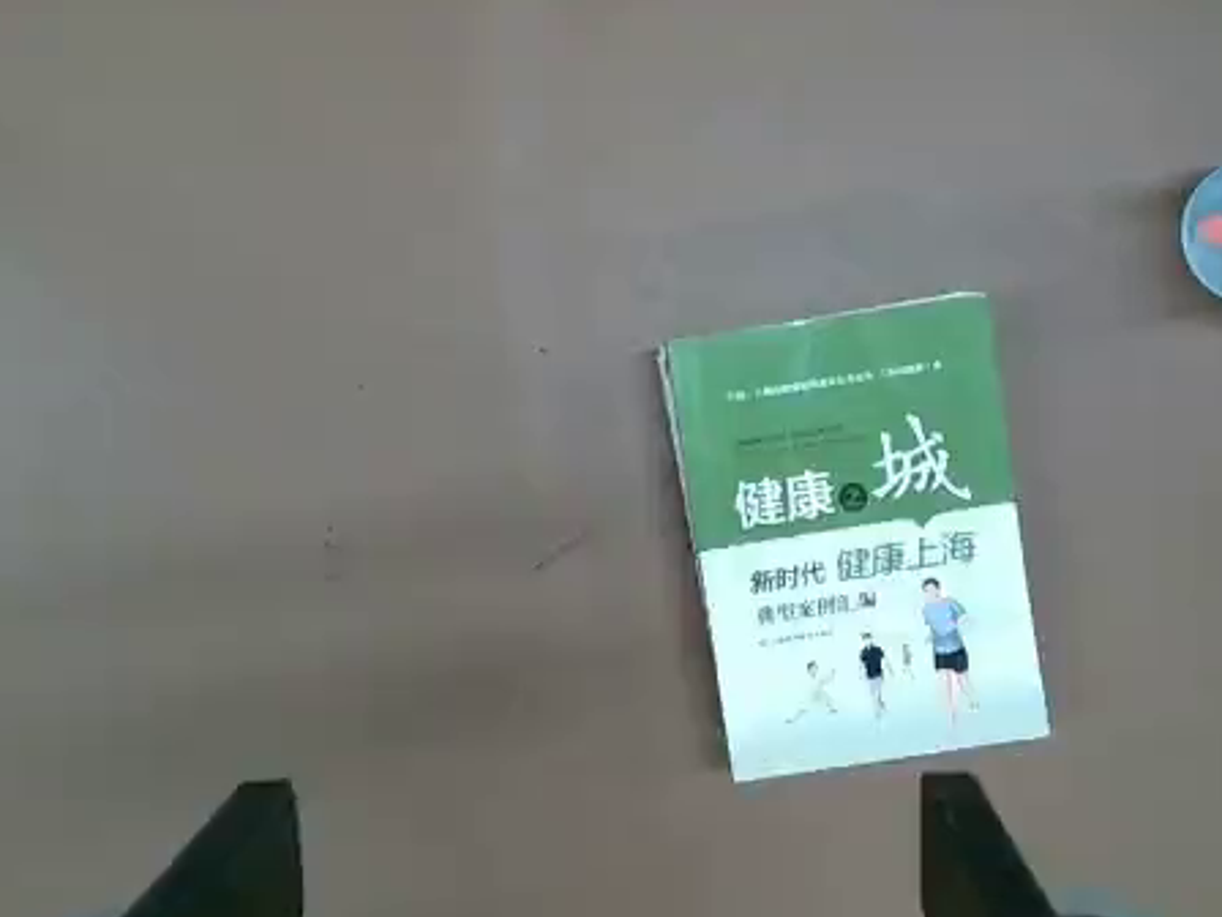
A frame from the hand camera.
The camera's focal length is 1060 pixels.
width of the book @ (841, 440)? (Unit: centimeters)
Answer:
17.2 centimeters
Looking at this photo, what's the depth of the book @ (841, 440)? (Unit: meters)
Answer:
0.560 meters
